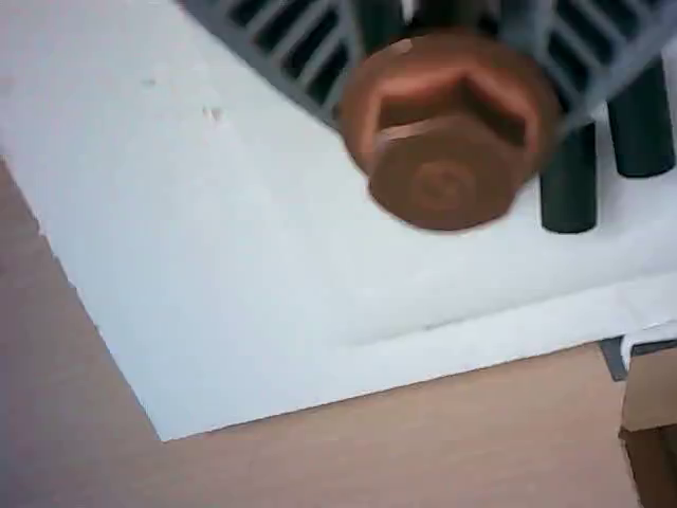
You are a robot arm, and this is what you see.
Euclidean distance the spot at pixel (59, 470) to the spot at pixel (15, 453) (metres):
0.03
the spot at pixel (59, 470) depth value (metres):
0.25
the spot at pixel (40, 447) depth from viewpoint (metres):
0.25
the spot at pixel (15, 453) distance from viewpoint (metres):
0.26
